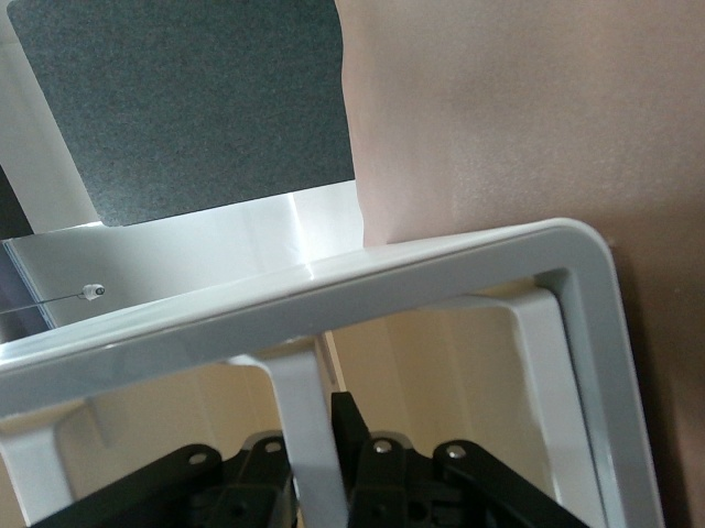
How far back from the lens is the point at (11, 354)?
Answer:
10 centimeters from the camera.
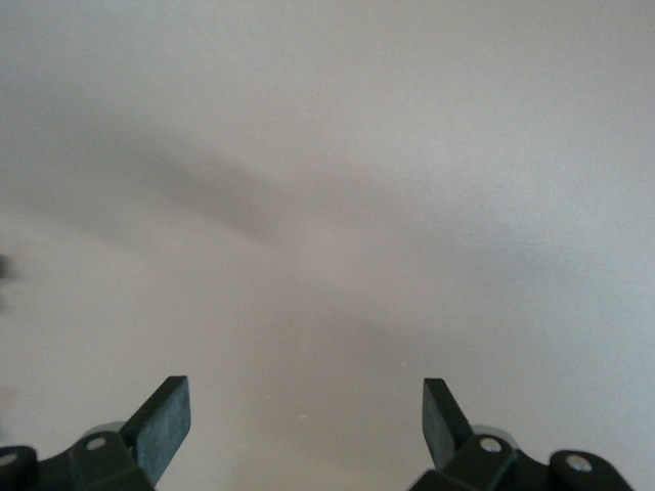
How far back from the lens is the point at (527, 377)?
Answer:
33 centimeters from the camera.
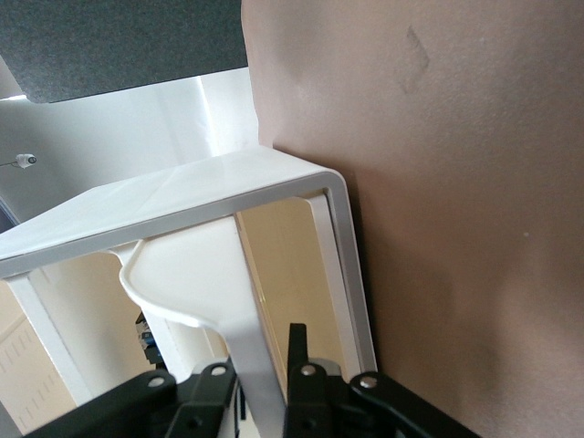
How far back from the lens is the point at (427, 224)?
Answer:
17 centimeters from the camera.
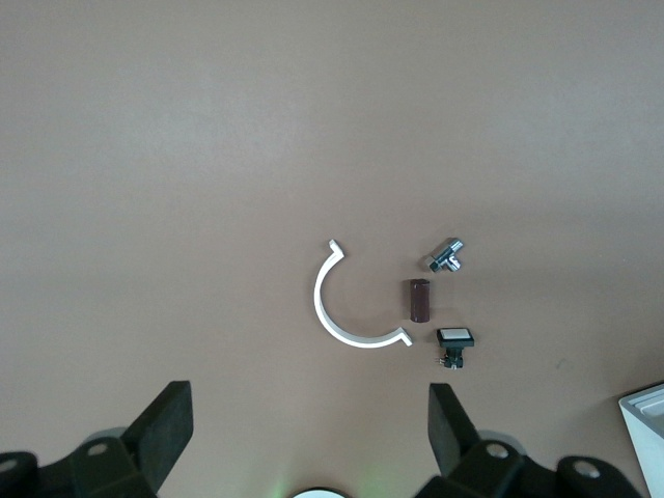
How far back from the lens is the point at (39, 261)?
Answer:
63 centimeters from the camera.
